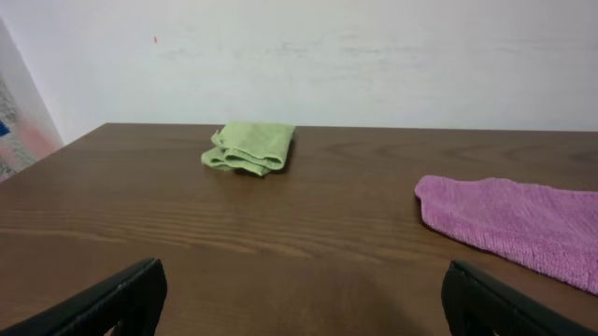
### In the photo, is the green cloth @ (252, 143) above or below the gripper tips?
In the photo, the green cloth @ (252, 143) is above the gripper tips.

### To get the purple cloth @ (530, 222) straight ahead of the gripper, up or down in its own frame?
In the end effector's frame, pointing straight at the purple cloth @ (530, 222) requires the gripper to move down.

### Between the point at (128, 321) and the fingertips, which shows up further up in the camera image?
In the camera image, the fingertips appear further up.

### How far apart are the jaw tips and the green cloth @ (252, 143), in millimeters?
The fingertips are 402 millimeters from the green cloth @ (252, 143).

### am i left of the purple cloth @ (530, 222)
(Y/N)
Y

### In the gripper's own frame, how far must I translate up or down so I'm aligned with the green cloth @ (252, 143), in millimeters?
For the arm to point straight at the green cloth @ (252, 143), its up/down shift in gripper coordinates is 104 millimeters down.

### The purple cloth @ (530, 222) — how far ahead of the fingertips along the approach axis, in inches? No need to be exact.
9 inches more.

